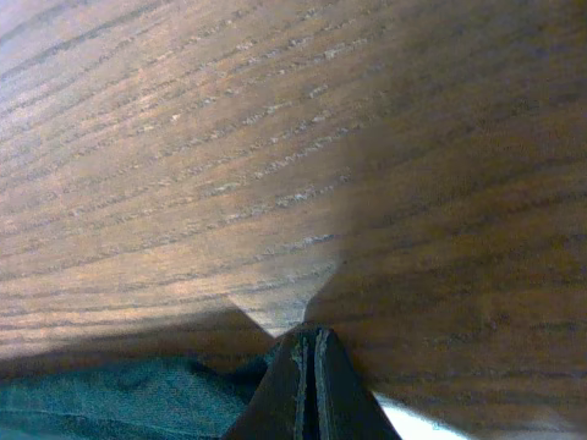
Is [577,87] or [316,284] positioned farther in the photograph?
[316,284]

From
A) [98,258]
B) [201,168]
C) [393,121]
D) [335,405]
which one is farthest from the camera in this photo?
[98,258]

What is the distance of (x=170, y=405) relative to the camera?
119mm

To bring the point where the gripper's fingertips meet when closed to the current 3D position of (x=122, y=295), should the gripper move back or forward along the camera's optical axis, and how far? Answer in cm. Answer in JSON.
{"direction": "forward", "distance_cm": 3.3}

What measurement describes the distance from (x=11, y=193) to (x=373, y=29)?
13.8cm

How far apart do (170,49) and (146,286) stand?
69 mm

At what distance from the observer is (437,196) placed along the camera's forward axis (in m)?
0.083

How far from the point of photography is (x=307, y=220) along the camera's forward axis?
3.80 inches

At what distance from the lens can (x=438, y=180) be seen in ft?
0.269

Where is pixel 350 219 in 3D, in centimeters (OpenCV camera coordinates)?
(1.3, 0.0, 9.2)

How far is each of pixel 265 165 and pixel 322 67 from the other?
27mm

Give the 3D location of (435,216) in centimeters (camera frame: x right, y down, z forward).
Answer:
(3.0, -0.1, 8.3)

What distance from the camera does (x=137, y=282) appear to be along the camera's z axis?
0.124 metres

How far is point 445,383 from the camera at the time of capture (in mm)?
86

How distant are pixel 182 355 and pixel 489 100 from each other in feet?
0.345

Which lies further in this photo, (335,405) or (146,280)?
(146,280)

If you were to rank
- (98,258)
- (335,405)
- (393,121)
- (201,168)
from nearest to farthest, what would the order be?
(335,405)
(393,121)
(201,168)
(98,258)

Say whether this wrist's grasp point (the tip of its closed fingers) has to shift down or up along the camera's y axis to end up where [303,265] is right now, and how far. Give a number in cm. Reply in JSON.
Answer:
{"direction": "up", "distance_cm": 2.3}

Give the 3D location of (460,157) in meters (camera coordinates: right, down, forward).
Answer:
(0.034, -0.013, 0.080)

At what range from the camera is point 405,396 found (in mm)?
91

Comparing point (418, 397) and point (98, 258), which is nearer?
point (418, 397)

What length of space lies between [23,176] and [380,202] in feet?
0.417

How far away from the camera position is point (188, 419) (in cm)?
11.8

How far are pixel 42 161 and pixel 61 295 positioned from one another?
0.046m

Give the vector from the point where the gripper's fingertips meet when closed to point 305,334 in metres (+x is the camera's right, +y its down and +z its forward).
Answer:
(-0.001, -0.008, -0.003)

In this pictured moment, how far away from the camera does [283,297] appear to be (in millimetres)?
102

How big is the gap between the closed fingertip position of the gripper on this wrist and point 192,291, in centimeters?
4.1
